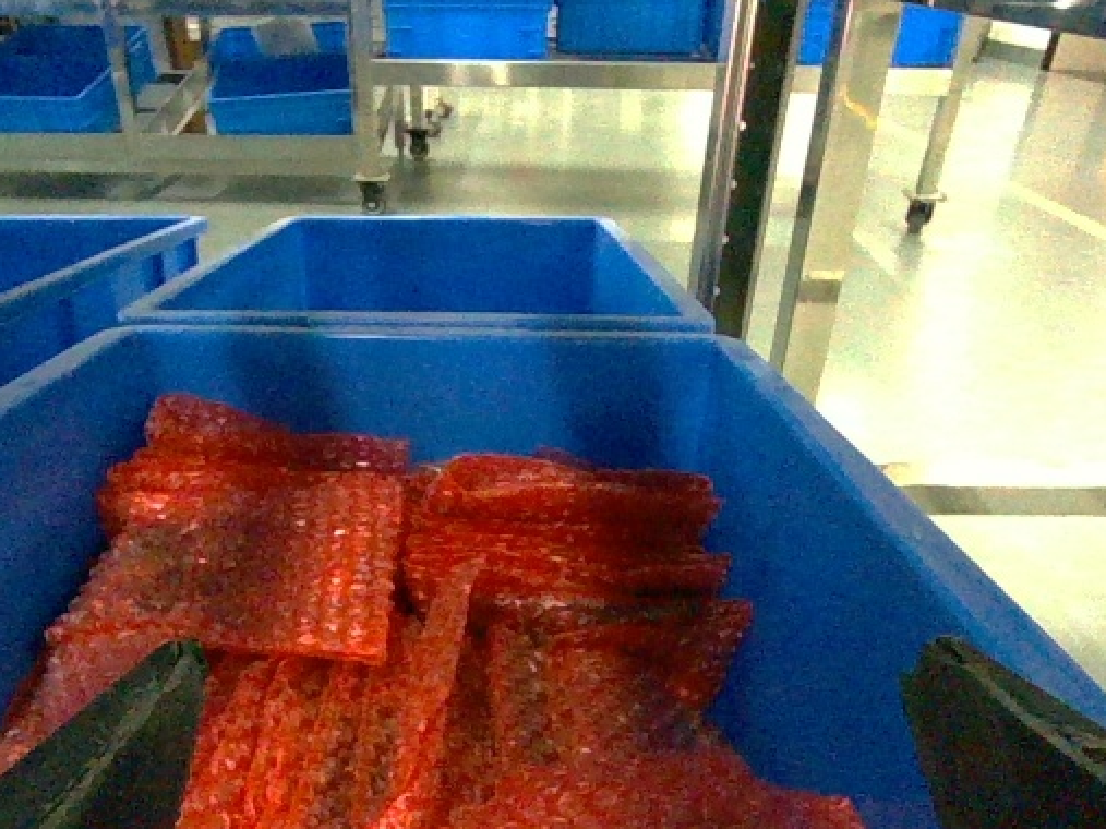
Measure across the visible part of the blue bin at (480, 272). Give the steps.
Real size ≈ 34.6 cm
Edge pixels: (200, 269), (671, 275)
Apparent size = √((671 − 200)² + (275 − 269)²) = 471 px
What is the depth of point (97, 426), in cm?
43.3
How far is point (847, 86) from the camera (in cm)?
65.7
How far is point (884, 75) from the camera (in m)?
0.659
